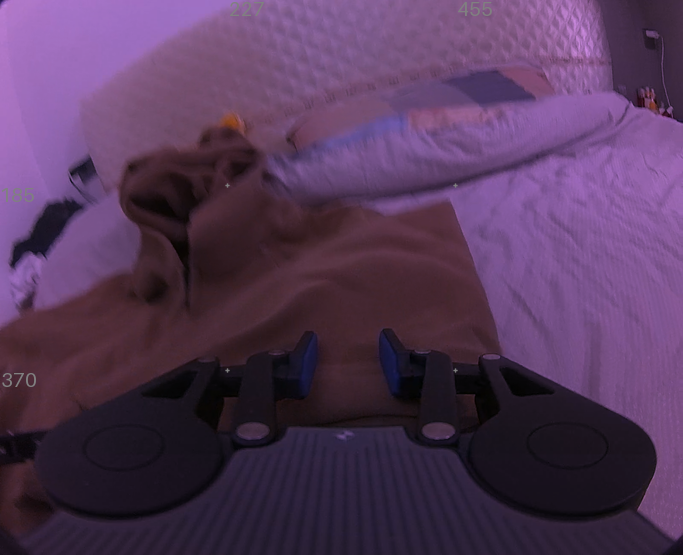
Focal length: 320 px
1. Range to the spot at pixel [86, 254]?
Roughly 21.0 inches.
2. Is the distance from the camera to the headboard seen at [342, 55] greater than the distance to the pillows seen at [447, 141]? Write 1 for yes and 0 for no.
1
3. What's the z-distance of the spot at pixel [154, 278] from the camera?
Roughly 14.3 inches.
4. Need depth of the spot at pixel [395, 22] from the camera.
Roughly 23.9 inches.
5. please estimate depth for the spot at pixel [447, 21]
Roughly 23.7 inches.
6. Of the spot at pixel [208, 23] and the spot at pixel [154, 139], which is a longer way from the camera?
The spot at pixel [154, 139].
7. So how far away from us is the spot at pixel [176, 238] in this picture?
Roughly 13.9 inches.
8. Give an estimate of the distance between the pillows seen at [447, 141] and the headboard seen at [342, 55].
Roughly 17.4 inches.
